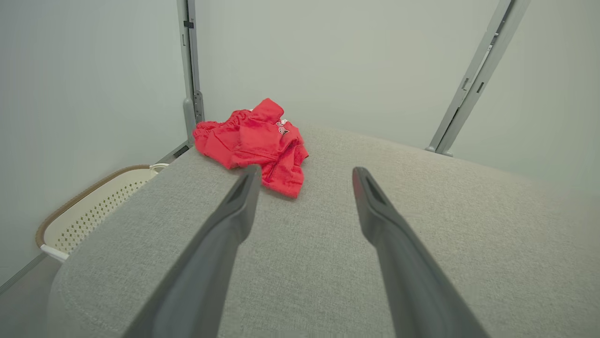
point-to-point distance the spot at (486,116)–the garment at (255,141) ... 82.6 cm
direct distance the spot at (143,175)–the spot at (478,269) ... 78.2 cm
depth to the garment at (255,141) ... 36.3 cm
d(the spot at (272,291), the spot at (555,158)) ... 108.2 cm
line length the spot at (326,118) to the spot at (388,139) ... 25.6 cm
deeper of the spot at (326,118) and the spot at (272,291) ... the spot at (326,118)
foreground pick, the spot at (478,269) vs the spot at (143,175) ... the spot at (478,269)
viewer distance to the spot at (388,139) ... 88.9 cm
